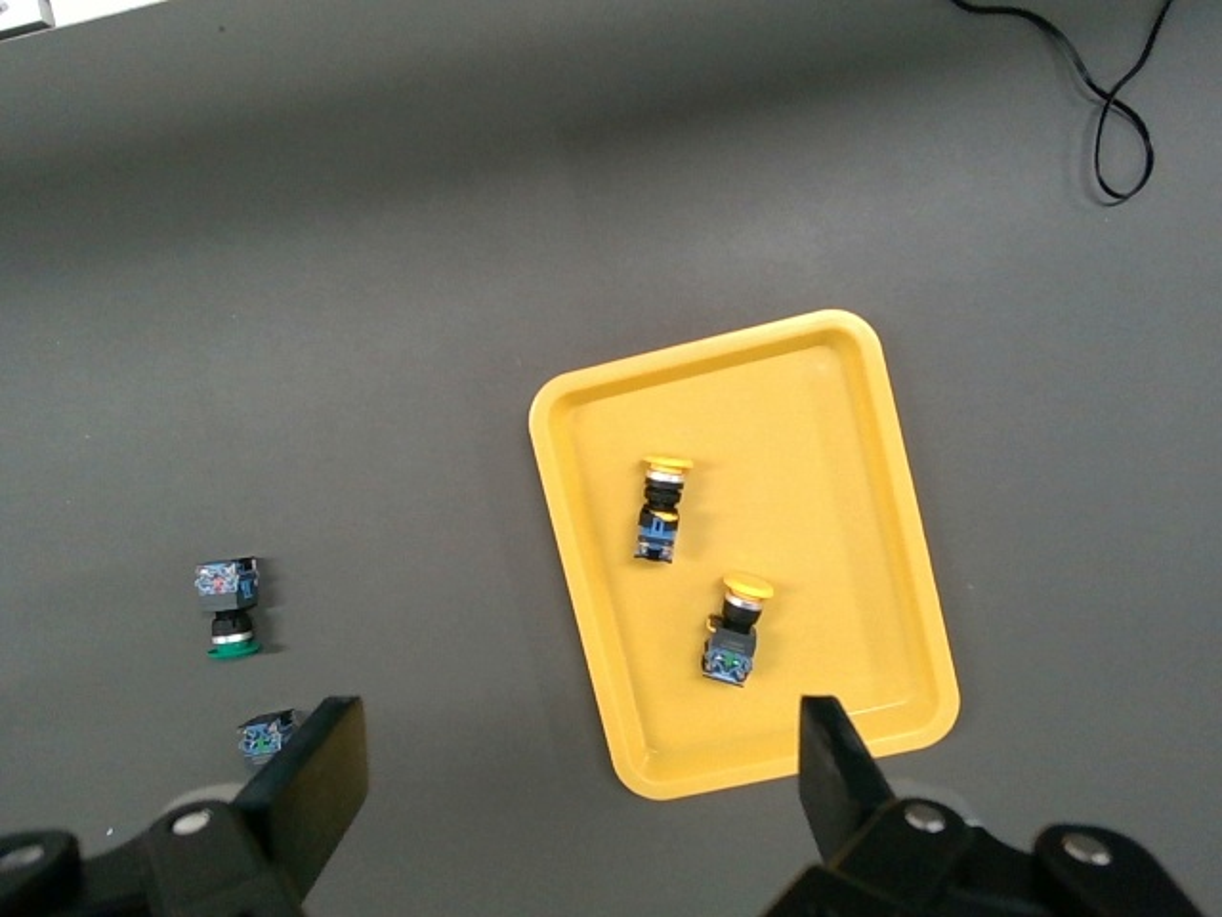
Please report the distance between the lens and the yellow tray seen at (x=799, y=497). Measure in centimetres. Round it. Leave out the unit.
57
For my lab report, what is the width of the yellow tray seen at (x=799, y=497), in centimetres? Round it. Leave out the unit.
27
